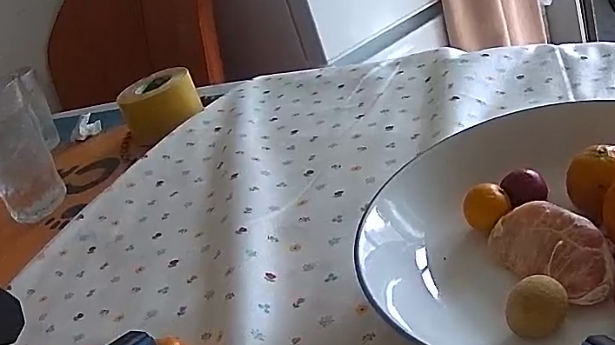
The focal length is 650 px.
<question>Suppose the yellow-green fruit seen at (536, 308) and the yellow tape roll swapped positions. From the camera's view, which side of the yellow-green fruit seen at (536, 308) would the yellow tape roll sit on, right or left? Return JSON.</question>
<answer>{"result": "right"}</answer>
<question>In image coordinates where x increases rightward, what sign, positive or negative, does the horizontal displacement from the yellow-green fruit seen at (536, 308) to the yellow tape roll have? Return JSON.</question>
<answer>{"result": "negative"}</answer>
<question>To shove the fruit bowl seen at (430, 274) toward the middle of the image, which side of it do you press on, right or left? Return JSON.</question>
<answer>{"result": "right"}</answer>
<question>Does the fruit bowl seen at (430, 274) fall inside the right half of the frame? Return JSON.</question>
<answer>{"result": "yes"}</answer>
